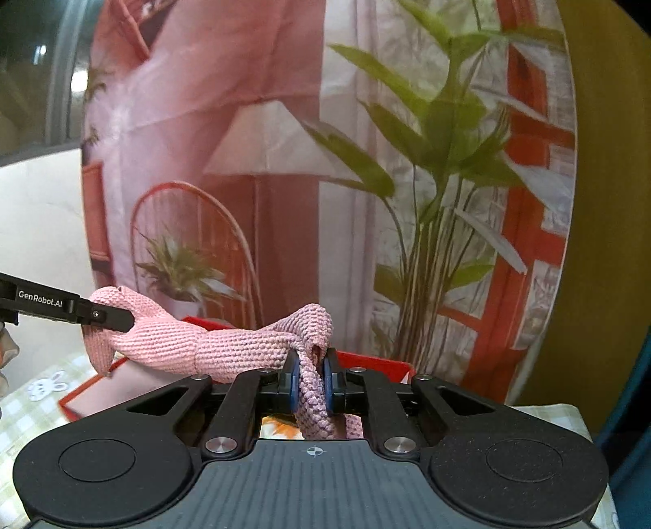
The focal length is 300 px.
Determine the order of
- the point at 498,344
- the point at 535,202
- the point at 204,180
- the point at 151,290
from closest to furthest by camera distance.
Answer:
the point at 535,202, the point at 498,344, the point at 204,180, the point at 151,290

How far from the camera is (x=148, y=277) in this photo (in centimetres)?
68.4

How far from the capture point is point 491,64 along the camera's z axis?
288 millimetres

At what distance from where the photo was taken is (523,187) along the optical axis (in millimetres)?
336

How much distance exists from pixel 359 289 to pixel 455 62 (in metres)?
0.396

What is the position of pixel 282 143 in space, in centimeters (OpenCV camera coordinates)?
(-4.4, -22.5, 44.3)

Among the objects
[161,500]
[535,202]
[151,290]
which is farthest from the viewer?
[151,290]

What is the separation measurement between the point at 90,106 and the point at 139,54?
0.962 feet

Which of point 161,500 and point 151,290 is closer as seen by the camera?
point 161,500

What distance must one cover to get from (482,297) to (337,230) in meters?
0.253

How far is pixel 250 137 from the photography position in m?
0.458

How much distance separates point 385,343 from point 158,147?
0.616 m

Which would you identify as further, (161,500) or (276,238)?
(276,238)

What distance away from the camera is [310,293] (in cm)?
52.8

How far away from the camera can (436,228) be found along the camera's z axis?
1.374ft

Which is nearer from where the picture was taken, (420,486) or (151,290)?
(420,486)

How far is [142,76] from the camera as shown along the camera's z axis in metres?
0.529

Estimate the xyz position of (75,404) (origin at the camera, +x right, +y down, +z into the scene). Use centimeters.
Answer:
(-23.6, 11.9, 22.2)

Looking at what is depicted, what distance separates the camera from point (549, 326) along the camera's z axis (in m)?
0.378

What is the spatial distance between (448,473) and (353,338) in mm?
508

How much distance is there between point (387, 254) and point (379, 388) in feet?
1.320

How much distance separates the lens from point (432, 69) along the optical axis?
12.90 inches

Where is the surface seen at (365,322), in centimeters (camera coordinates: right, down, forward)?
(9.6, 6.3, 52.7)
